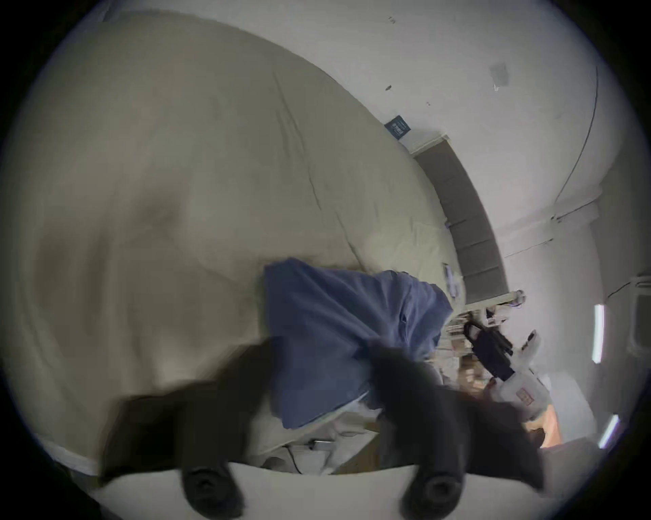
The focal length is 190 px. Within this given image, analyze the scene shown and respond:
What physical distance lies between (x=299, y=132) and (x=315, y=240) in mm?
194

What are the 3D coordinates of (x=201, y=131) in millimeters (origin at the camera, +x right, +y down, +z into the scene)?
(-133, -138, 146)

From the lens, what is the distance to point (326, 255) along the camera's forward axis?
23.1 cm

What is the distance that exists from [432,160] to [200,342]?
1.525 meters

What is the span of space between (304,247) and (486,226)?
1.177m

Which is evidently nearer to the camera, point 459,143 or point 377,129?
point 377,129

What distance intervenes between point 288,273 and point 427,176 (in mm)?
1352

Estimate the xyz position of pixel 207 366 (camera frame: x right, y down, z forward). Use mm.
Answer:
(-86, 77, 108)

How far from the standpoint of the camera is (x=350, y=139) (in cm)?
41.4

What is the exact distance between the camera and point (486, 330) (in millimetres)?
220

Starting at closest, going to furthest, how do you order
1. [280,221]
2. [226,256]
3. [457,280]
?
1. [226,256]
2. [280,221]
3. [457,280]

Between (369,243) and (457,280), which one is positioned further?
(457,280)

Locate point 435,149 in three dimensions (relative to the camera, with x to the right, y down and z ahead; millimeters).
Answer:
(800, -817, 1102)

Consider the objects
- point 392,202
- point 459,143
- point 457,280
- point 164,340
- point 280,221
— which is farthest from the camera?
point 459,143

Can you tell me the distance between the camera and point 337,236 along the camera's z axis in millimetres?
257

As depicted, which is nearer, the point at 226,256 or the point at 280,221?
the point at 226,256

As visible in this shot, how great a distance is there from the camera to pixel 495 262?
32.04 inches

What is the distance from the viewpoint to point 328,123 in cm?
36.0

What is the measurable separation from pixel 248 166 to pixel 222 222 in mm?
78

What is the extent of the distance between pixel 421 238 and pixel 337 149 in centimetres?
40.1

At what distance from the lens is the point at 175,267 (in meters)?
0.111

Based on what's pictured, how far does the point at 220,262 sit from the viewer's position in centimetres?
13.9

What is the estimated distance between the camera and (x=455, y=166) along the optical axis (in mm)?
1001
